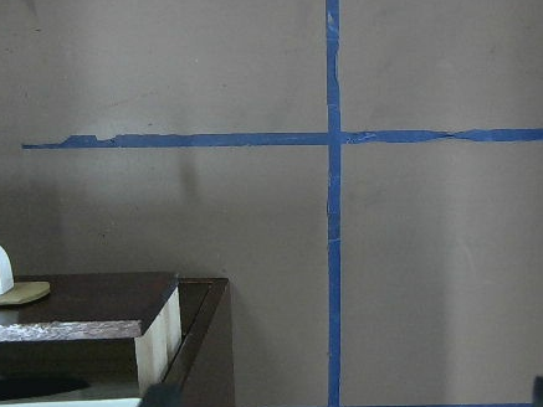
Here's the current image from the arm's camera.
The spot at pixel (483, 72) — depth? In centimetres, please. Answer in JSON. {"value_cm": 44.4}
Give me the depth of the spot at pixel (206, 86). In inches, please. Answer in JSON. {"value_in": 18.1}
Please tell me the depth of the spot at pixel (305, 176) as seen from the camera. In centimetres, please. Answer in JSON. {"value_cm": 46.9}
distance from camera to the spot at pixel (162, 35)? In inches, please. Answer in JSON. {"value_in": 17.8}
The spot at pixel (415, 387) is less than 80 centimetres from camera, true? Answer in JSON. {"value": true}
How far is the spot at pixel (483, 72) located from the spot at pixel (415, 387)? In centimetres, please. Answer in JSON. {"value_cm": 27.3}
